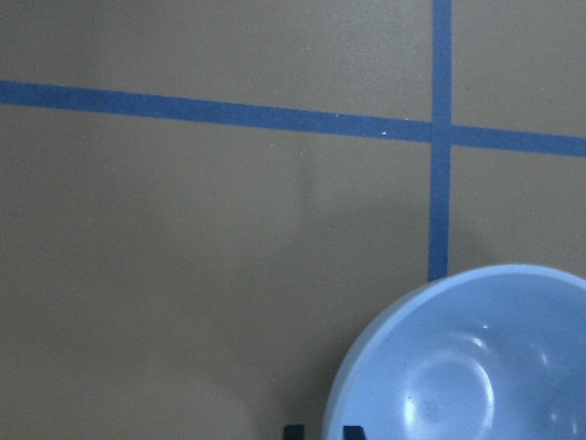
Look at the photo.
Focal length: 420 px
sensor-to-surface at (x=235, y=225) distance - 18.8 cm
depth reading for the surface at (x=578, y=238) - 21.5 cm
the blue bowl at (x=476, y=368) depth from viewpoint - 19.1 cm
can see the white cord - no
